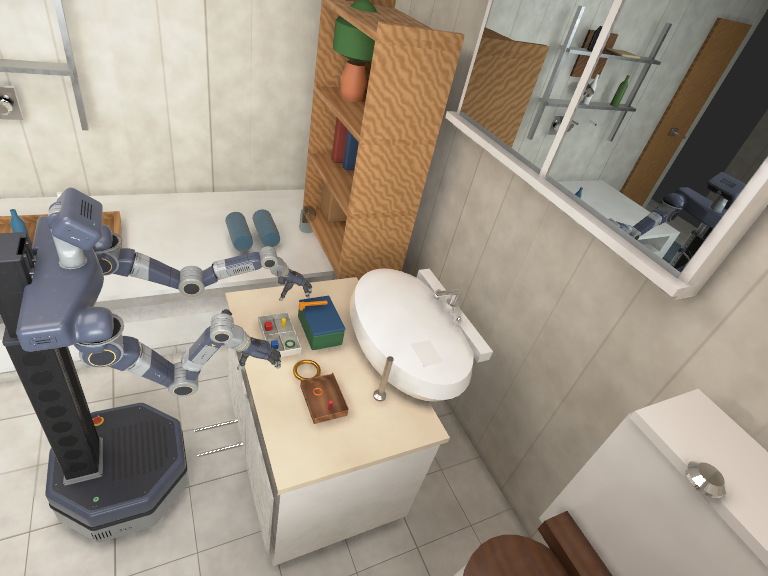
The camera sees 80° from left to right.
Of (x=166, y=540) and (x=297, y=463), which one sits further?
(x=166, y=540)

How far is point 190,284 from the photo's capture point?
1.700m

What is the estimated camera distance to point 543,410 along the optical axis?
2.039 meters

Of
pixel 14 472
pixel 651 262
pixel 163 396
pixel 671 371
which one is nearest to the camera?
pixel 651 262

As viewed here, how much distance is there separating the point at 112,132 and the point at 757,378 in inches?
129.18

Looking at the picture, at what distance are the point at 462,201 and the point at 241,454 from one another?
169.7cm

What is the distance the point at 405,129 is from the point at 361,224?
0.532 meters

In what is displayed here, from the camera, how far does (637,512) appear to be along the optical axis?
1.283m

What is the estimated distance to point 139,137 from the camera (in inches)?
112.13

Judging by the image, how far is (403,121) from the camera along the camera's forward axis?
83.79 inches

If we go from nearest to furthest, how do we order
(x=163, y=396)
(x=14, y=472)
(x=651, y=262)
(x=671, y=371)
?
1. (x=651, y=262)
2. (x=671, y=371)
3. (x=14, y=472)
4. (x=163, y=396)

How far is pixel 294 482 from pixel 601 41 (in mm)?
1710

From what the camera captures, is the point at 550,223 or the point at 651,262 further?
the point at 550,223

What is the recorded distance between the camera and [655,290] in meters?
1.504

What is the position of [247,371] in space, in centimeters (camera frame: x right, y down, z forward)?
(-53.1, 32.5, 178.9)

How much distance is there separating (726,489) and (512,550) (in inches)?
25.16

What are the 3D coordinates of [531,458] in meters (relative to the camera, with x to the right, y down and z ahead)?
(0.689, 0.796, 2.149)

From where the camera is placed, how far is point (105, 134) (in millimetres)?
2762

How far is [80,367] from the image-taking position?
2.474 meters

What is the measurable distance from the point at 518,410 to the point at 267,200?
2.182 m

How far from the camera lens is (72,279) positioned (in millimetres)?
1270

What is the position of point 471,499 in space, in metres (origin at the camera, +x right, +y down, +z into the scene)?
(0.443, 1.070, 2.328)

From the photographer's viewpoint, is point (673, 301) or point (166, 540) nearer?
point (673, 301)
